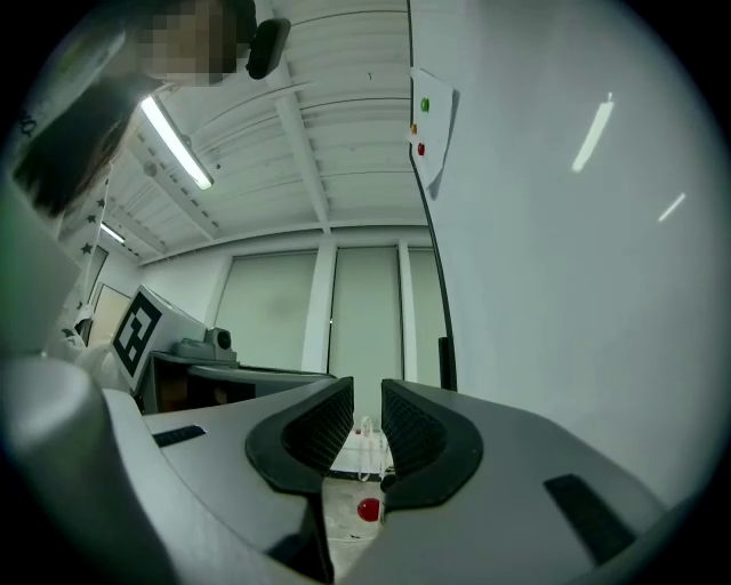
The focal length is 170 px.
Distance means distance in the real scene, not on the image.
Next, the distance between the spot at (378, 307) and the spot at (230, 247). Estimated: 2439 mm.
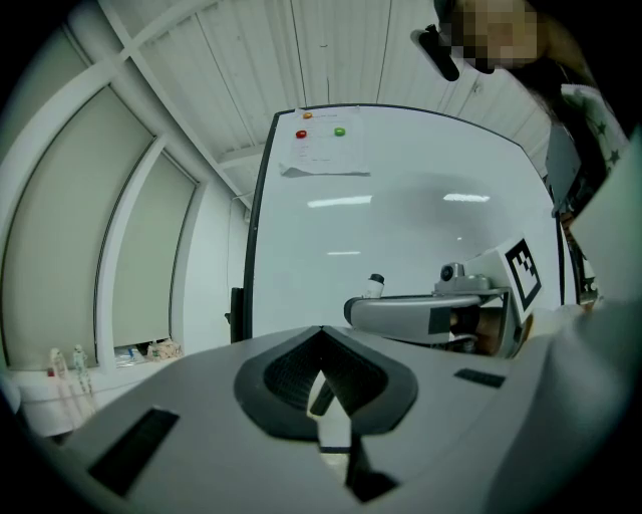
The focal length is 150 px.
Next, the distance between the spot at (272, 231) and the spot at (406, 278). Estimated: 246 mm.
